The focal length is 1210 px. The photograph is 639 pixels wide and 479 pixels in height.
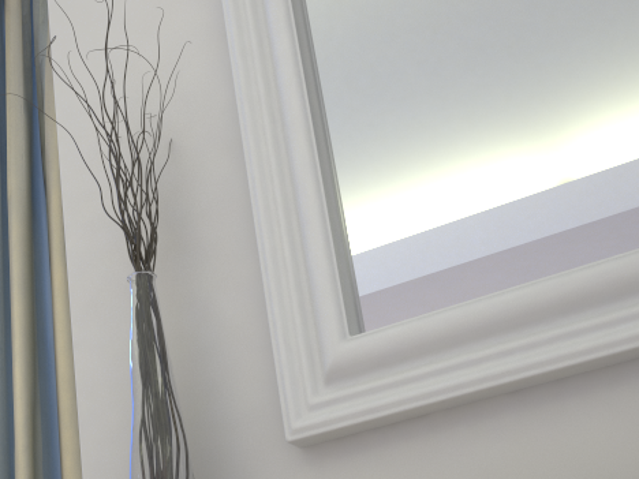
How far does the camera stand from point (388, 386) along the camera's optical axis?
108 centimetres

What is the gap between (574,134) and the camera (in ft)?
3.63

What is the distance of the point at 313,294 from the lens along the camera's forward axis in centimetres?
114

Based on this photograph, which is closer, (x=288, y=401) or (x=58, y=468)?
(x=288, y=401)

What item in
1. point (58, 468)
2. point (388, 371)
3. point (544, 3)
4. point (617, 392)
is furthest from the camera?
point (58, 468)

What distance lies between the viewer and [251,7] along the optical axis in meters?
1.30

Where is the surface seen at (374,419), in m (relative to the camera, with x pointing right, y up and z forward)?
(0.05, -0.16, 1.07)

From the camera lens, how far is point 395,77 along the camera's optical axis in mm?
1208

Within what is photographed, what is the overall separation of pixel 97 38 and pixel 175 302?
14.5 inches

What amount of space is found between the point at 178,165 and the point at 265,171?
130 mm

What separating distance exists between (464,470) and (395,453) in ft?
0.22

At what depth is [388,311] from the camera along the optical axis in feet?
3.69

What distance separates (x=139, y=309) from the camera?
117 centimetres

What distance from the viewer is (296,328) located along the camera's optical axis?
1.14 metres

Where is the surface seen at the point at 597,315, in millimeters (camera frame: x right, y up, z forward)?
(226, -64, 1024)

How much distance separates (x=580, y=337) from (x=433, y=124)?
263 millimetres

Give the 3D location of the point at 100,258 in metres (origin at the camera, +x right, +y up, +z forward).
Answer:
(-0.24, -0.02, 1.31)

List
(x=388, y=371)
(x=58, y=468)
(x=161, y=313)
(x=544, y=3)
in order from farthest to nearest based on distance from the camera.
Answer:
1. (x=58, y=468)
2. (x=161, y=313)
3. (x=544, y=3)
4. (x=388, y=371)

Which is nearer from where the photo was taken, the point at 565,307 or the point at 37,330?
the point at 565,307

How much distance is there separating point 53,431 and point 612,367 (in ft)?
3.00

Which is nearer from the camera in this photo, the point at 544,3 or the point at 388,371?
the point at 388,371

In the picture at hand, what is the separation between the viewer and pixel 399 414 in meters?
1.07

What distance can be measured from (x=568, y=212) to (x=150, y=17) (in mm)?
565
